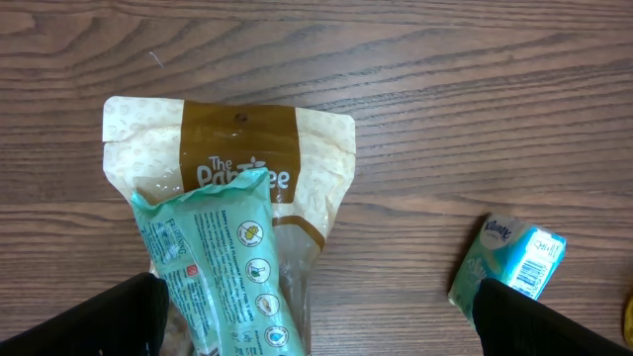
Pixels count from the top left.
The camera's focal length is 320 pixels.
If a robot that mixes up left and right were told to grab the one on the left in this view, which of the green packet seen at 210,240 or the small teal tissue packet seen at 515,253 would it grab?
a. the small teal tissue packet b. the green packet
a. the small teal tissue packet
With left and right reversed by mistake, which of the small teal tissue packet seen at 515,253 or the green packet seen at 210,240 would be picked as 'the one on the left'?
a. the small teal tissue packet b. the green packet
a. the small teal tissue packet
